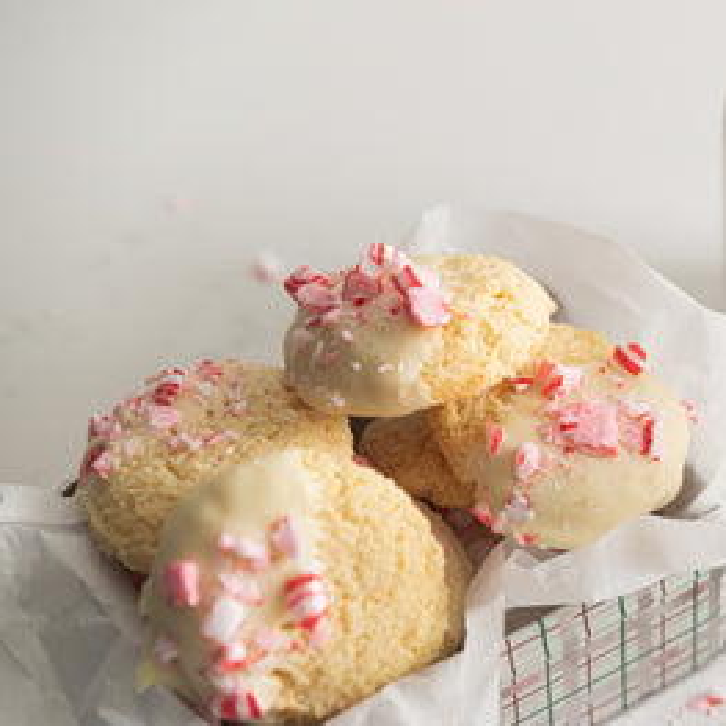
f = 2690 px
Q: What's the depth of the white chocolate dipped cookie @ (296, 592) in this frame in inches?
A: 20.2 inches.
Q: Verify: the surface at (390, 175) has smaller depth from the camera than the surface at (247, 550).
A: No.
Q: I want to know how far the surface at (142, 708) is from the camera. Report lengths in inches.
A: 20.8 inches.
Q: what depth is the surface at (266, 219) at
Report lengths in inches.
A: 27.6 inches.
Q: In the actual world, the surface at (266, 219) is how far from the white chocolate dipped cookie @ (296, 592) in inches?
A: 8.3 inches.
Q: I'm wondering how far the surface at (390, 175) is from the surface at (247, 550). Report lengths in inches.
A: 8.7 inches.
